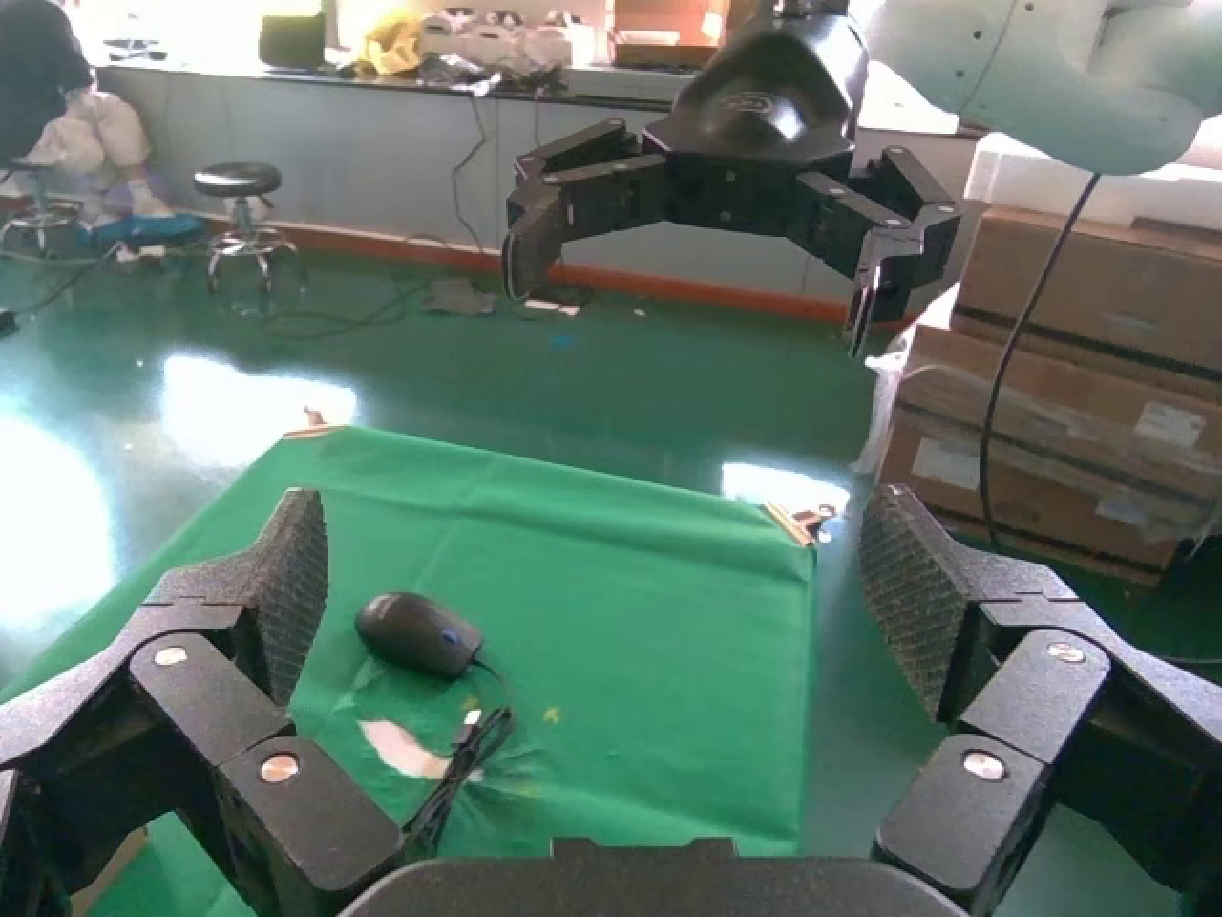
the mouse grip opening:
0.058 m
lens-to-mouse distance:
0.667 m
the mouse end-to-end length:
0.102 m
